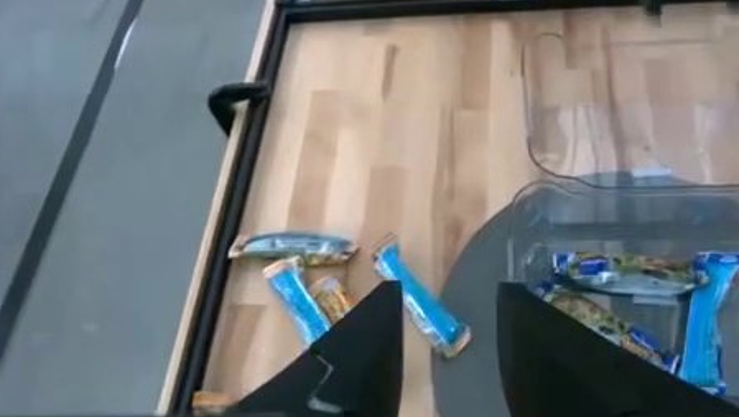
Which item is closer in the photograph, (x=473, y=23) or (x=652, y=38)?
(x=652, y=38)

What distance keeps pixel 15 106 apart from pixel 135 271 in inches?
36.95

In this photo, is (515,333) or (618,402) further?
(515,333)

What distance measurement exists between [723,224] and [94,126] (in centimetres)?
194.8

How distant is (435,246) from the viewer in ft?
1.80

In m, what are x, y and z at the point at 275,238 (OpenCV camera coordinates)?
(-0.097, 0.031, 0.564)

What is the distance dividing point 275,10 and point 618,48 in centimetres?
44.3

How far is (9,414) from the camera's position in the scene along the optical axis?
1.50 meters

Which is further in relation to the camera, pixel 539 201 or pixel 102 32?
pixel 102 32

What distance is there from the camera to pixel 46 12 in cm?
224.6

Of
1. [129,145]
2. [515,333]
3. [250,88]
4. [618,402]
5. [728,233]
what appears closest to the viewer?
[618,402]

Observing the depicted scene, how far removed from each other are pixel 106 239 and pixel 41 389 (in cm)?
44.9

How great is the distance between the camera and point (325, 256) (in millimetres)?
549

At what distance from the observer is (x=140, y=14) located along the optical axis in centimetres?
213.0

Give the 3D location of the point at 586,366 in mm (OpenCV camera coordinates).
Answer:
(28, 21, 68)

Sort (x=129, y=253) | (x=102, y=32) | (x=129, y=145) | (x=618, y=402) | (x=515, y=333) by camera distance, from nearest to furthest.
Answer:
(x=618, y=402)
(x=515, y=333)
(x=129, y=253)
(x=129, y=145)
(x=102, y=32)

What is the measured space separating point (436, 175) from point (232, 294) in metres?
0.25

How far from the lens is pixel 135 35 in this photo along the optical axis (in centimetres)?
208.1

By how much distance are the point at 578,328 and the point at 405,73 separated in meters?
0.60

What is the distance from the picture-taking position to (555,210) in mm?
533

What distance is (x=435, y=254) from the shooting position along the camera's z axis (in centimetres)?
54.4

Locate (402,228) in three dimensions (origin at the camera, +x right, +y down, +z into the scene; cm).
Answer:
(3.6, 2.1, 56.5)

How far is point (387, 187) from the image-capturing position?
0.59 m
